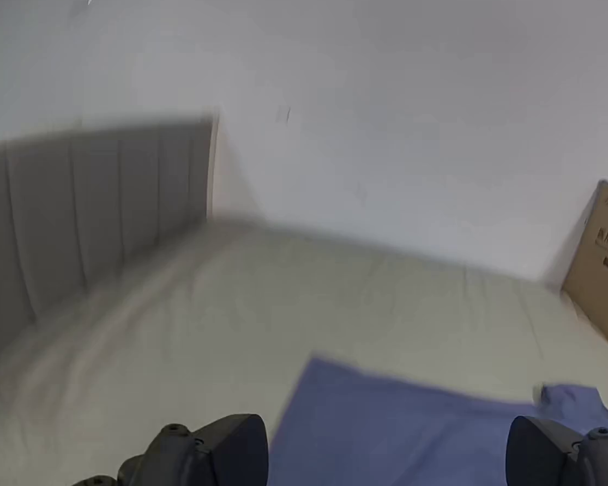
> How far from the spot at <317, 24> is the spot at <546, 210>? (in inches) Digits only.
44.2
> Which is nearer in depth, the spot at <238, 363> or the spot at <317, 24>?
spot at <238, 363>
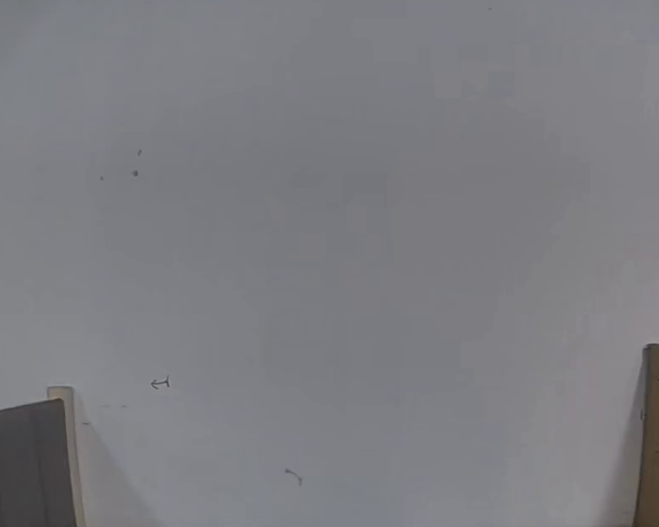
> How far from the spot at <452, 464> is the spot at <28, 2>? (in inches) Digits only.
79.3
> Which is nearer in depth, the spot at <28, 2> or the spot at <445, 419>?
spot at <445, 419>
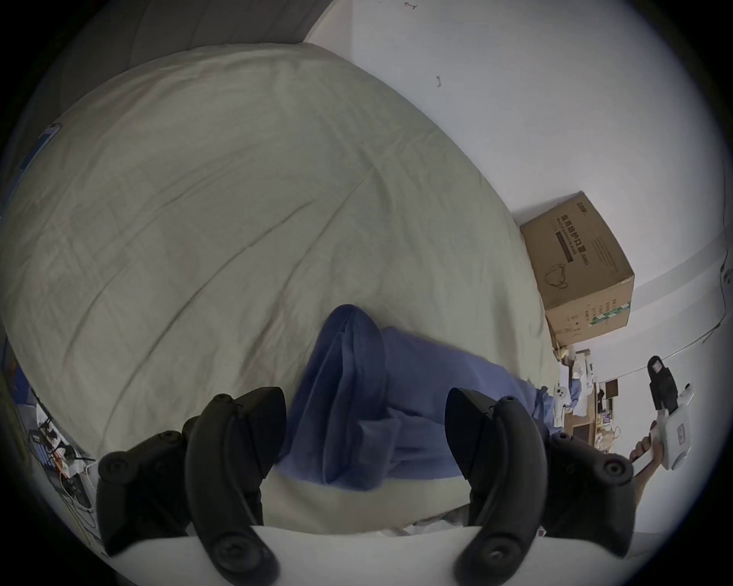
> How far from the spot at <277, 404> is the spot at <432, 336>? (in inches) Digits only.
6.8
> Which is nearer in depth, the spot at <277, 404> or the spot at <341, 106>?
spot at <277, 404>
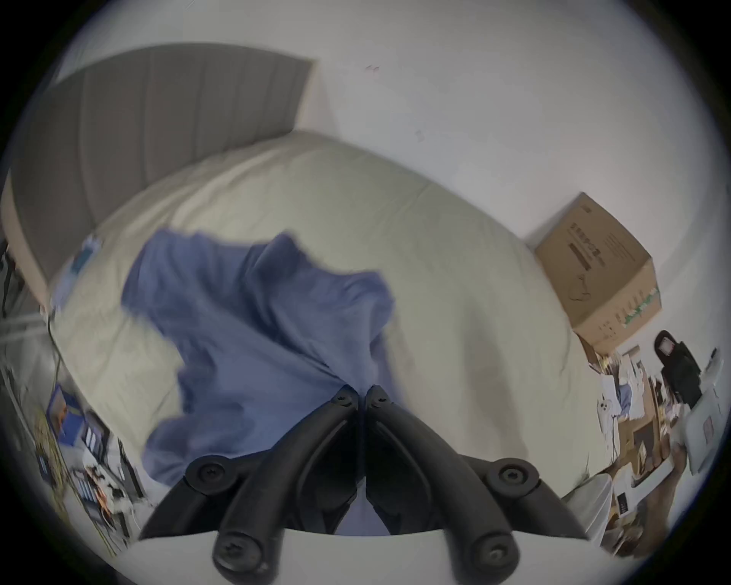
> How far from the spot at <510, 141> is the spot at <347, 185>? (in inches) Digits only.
34.0
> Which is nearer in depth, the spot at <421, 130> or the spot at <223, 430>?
spot at <223, 430>
